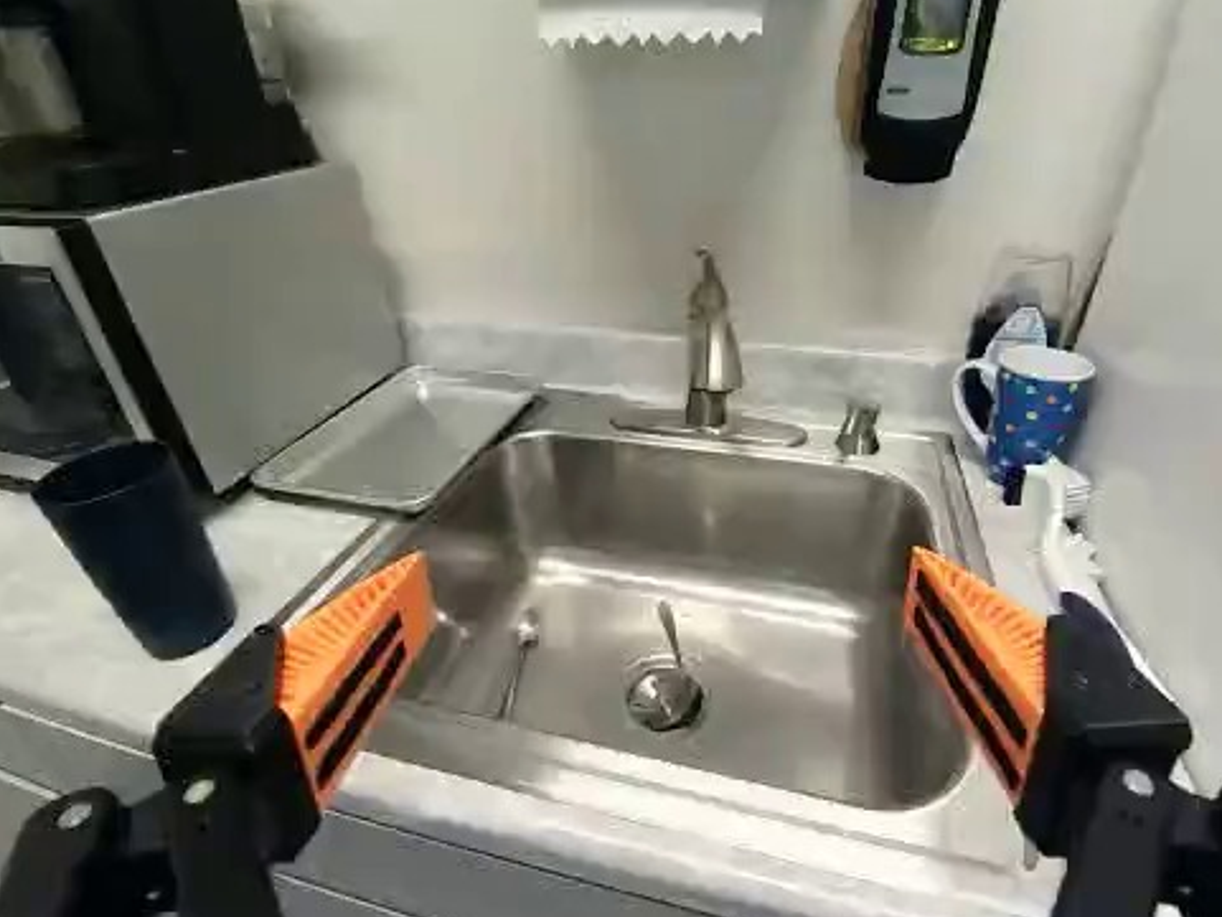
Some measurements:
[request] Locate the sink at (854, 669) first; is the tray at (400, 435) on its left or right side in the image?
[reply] left
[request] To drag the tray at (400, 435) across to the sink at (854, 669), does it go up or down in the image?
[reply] down
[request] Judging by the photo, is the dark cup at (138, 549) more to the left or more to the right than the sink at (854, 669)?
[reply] left
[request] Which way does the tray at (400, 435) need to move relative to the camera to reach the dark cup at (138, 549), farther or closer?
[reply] closer
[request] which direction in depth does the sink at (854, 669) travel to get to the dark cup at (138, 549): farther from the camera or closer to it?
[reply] closer
